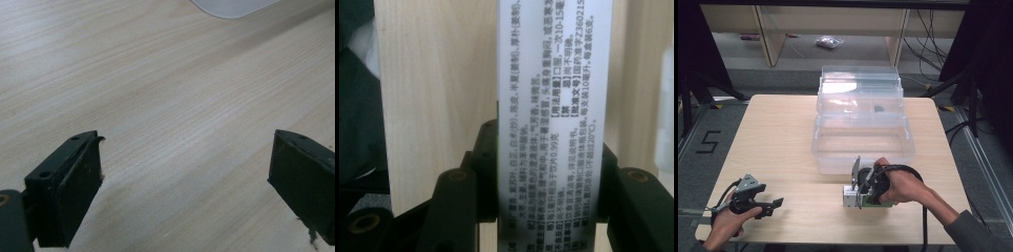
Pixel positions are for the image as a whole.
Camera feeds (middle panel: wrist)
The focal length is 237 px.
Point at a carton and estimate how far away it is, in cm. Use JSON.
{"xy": [553, 73], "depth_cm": 6.4}
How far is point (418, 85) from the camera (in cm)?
17.7
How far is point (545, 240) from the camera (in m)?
0.071
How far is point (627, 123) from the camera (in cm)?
19.2
